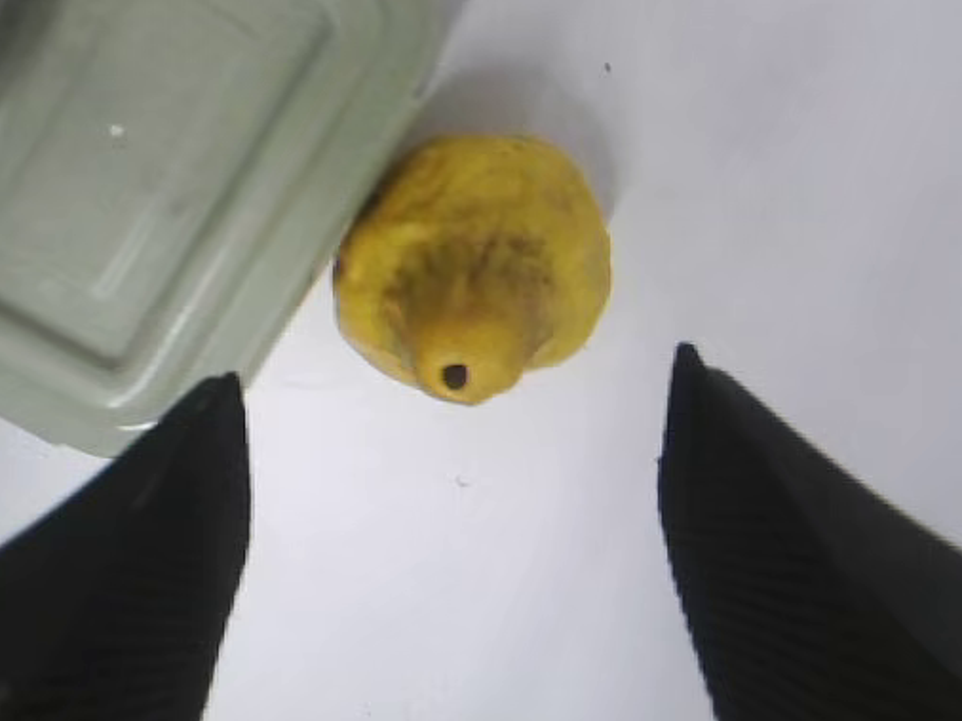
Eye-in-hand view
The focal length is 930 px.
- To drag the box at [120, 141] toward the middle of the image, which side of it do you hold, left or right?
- Right
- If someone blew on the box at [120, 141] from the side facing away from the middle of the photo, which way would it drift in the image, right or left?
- Right
